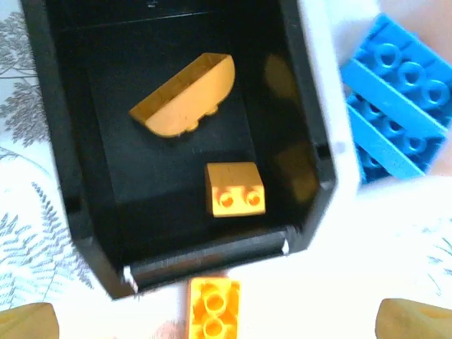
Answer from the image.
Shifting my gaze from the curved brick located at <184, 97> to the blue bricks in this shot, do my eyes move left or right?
right
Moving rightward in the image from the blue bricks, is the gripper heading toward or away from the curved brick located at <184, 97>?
away from
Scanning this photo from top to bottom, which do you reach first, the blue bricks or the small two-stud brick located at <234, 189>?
the blue bricks
